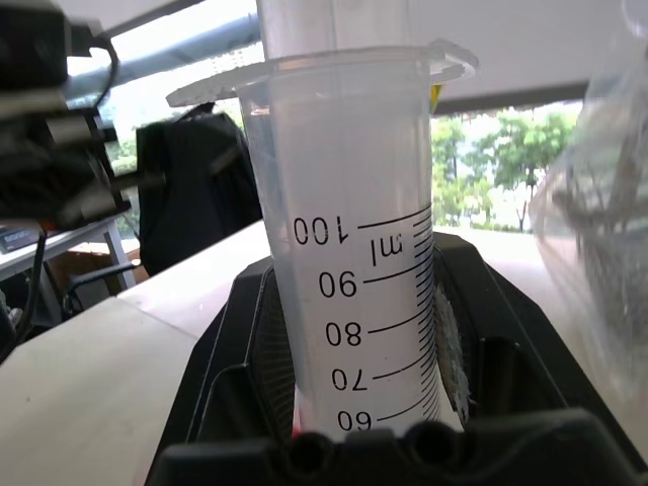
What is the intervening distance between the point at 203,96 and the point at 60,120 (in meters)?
0.13

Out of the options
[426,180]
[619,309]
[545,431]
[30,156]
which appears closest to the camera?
[545,431]

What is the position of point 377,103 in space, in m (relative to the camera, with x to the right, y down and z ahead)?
(0.009, -0.023, 0.066)

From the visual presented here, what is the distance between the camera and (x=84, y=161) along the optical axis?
17.8 centimetres

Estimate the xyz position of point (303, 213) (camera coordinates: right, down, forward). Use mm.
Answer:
(-3, -5, 71)

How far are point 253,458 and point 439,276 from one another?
4.8cm

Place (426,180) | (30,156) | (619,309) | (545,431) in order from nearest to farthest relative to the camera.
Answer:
(545,431), (426,180), (30,156), (619,309)

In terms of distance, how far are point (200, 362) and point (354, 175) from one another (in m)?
0.04

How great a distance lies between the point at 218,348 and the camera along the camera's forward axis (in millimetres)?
67

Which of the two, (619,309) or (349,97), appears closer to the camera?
(349,97)

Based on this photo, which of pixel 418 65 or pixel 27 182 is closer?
pixel 418 65

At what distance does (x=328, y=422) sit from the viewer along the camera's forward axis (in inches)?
3.35

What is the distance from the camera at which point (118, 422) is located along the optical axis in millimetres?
360

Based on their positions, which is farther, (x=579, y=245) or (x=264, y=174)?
(x=579, y=245)

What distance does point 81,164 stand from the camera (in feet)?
0.58

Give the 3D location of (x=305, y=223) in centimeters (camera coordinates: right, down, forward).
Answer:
(-0.3, -0.3, 7.2)

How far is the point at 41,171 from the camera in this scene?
0.17 m

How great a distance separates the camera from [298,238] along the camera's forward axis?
73 mm

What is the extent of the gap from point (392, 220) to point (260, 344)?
3.1 centimetres

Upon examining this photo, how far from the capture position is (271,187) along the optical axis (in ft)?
0.24

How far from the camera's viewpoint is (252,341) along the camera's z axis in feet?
0.22

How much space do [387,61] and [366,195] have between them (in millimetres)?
22
